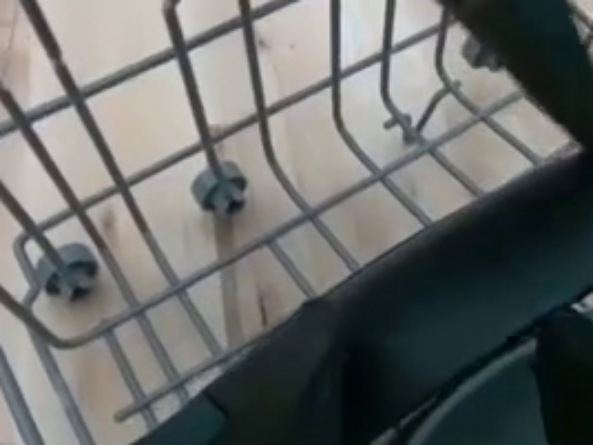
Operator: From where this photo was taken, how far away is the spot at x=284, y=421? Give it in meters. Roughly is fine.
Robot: 0.07 meters from the camera.
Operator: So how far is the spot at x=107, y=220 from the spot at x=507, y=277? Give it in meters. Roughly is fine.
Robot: Roughly 0.28 meters in a straight line.
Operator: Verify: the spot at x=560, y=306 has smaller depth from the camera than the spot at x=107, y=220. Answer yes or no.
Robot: yes
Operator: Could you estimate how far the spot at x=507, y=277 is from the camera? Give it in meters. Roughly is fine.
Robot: Maybe 0.12 meters.
